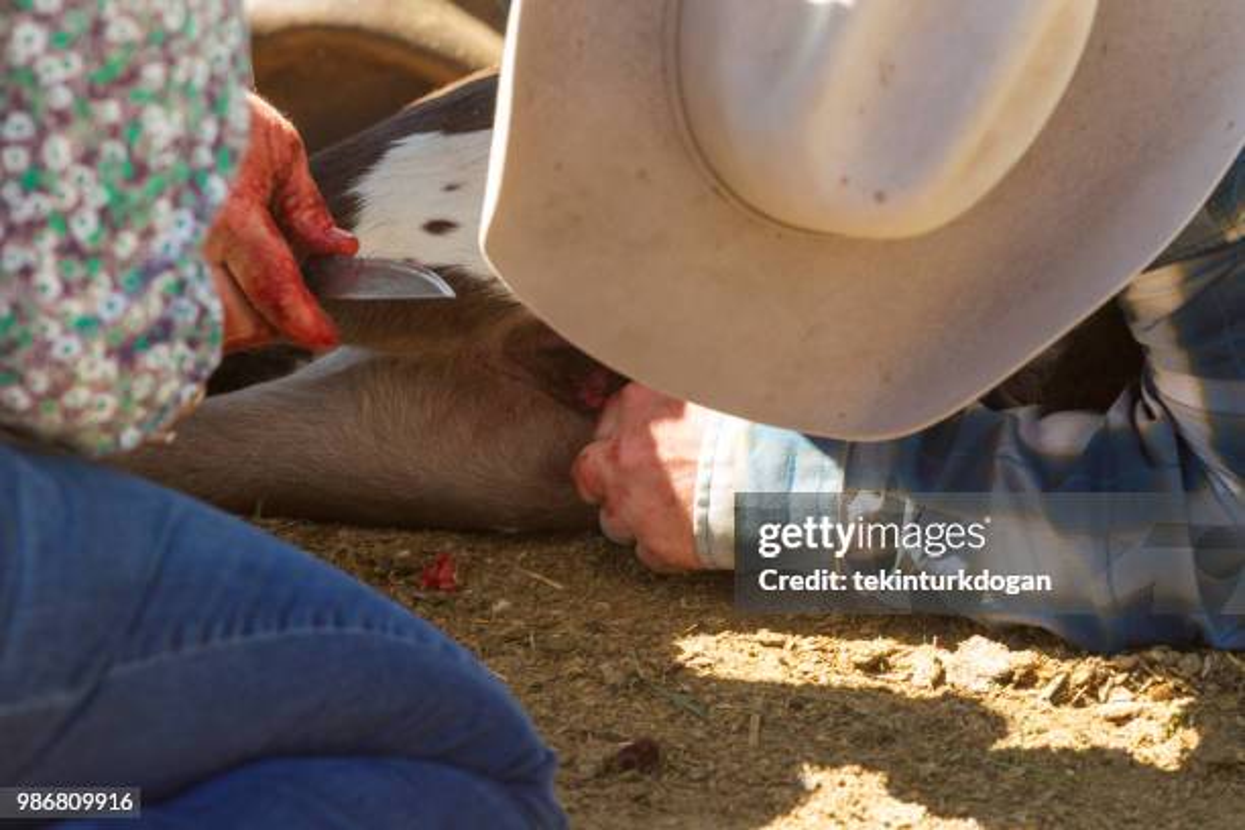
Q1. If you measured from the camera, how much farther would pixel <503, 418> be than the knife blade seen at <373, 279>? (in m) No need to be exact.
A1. 0.4 m

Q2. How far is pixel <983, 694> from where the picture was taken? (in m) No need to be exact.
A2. 1.9 m

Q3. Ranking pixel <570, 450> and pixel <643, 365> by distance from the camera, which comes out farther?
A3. pixel <570, 450>

